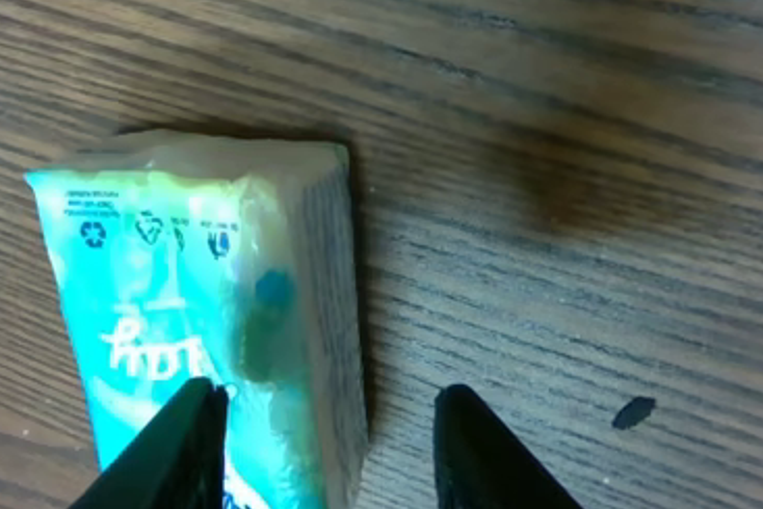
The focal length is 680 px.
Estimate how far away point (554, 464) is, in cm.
12.8
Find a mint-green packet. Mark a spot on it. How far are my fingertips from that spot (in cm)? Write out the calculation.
Where the fingertips would meet: at (344, 416), depth: about 9.5 cm
Mint-green packet: at (196, 223), depth: about 10.3 cm
Forward = object depth - fingertip depth = 10.3 - 9.5 = 0.8 cm
Right of the fingertips: about -2.2 cm
Down from the fingertips: about -2.7 cm
Total distance = sqrt(forward^2 + right^2 + down^2) = sqrt(0.8^2 + (-2.2)^2 + (-2.7)^2) = 3.6 cm
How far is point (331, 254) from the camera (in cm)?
11.6
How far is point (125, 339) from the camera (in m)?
0.115
